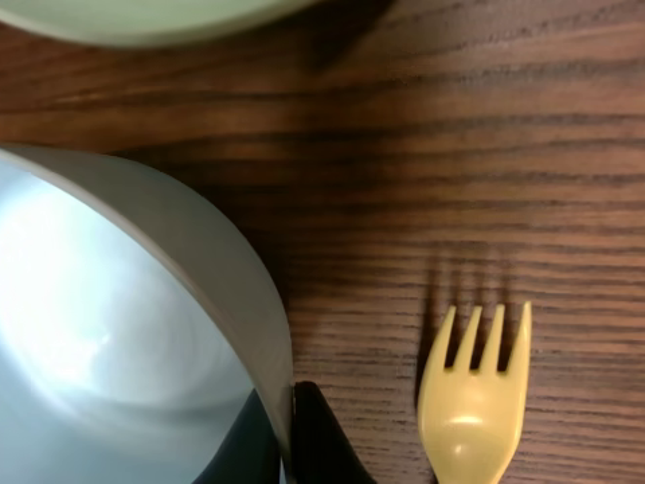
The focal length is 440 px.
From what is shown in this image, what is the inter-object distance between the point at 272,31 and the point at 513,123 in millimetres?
57

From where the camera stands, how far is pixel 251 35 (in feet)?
0.327

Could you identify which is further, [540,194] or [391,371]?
[391,371]

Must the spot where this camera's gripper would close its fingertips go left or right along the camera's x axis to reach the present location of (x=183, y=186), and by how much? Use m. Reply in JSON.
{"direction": "left", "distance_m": 0.027}

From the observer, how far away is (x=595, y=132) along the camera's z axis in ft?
0.313

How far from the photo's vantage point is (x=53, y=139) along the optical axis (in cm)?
11.6

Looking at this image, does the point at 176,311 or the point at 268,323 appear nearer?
the point at 268,323

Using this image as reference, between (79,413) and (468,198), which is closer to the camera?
(468,198)

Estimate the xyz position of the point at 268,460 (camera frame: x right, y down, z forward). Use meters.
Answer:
(-0.008, 0.032, 0.063)

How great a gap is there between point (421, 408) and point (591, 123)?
0.078m

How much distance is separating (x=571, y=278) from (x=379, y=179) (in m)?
0.051

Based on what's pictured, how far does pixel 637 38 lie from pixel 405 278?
2.67 inches

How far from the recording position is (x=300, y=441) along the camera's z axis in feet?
0.227

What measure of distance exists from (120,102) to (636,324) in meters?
0.138

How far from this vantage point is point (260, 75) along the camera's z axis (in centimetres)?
10.2

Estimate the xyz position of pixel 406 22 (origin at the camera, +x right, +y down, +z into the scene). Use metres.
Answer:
(0.018, -0.047, 0.094)

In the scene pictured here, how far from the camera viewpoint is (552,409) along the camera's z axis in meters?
0.118

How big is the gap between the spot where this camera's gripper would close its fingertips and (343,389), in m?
0.036

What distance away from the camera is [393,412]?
0.127m

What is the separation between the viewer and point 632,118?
0.307 ft

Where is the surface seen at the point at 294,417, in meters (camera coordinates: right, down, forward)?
(-0.005, 0.033, 0.081)

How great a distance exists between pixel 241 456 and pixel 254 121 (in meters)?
0.075

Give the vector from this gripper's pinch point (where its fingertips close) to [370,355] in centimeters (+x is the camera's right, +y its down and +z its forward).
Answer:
(2.1, -0.3, 2.7)

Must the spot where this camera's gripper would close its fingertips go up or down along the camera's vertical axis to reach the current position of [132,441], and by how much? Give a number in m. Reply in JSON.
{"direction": "down", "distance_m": 0.027}

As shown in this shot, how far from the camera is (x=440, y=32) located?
94mm
